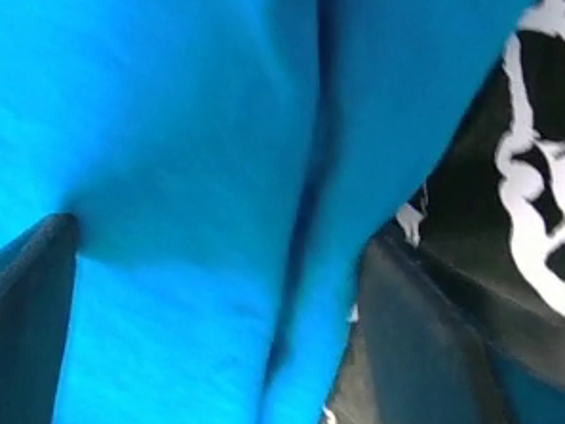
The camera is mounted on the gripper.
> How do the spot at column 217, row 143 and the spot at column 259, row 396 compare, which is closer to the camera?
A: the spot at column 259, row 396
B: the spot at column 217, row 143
B
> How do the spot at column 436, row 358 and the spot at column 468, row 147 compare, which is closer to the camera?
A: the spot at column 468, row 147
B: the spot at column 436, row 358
B
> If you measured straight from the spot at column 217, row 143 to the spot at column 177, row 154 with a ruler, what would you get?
9 mm.
